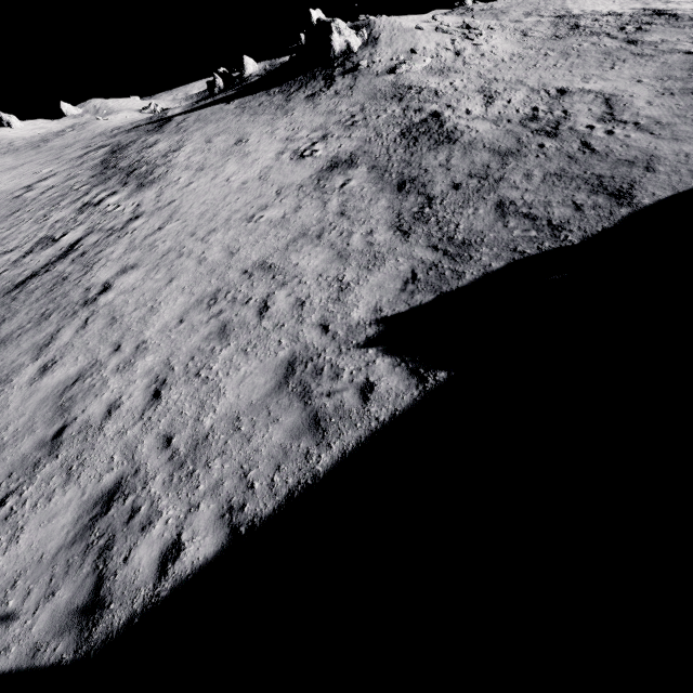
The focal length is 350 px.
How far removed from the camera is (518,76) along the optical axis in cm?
1967

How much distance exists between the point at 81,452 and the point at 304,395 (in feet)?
15.6

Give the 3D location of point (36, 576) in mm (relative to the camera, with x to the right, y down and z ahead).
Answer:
(-4921, 3650, 5496)

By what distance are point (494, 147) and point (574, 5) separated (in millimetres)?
31120

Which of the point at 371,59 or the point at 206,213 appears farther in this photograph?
the point at 371,59

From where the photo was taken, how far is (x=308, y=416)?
21.7 feet

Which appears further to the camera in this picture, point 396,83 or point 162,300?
point 396,83

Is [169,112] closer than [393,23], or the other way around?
[393,23]

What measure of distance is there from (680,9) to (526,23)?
32.1 ft

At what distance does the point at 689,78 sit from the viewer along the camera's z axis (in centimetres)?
1459

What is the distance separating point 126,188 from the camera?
1853 centimetres

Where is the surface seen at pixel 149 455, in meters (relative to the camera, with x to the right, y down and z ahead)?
(-3.86, 2.13, 6.80)

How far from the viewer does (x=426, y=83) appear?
858 inches

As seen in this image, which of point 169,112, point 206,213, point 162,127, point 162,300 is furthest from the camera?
point 169,112

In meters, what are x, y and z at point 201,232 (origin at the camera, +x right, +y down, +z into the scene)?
(-5.58, -4.41, 13.38)

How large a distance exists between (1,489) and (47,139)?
51615 mm

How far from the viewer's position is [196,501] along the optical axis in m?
5.85

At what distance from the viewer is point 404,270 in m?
9.48

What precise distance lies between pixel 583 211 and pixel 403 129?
11.3 meters

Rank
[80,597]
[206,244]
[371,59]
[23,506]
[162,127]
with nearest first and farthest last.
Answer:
[80,597]
[23,506]
[206,244]
[371,59]
[162,127]

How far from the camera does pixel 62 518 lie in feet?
20.2

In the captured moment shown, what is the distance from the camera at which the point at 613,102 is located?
14680 mm

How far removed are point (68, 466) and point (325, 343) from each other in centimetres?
575
